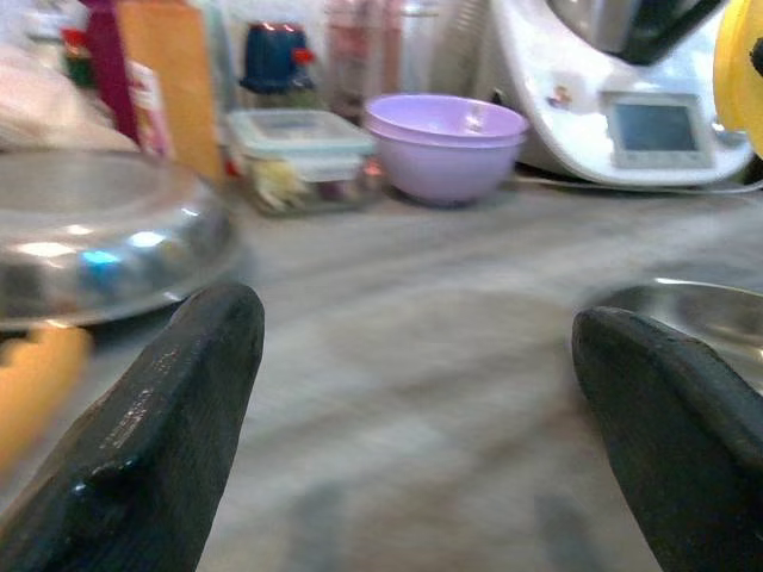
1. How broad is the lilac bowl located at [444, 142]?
12.0 cm
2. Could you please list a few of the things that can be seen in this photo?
Purple bowls, lidded container, metal lid, white appliance
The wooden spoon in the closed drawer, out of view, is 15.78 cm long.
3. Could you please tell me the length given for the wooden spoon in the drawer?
15.78 cm
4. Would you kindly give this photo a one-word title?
Countertop
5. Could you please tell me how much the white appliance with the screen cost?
I'm sorry, but the photo can't show what the appliance cost.
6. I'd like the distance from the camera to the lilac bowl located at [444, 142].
38.0 cm
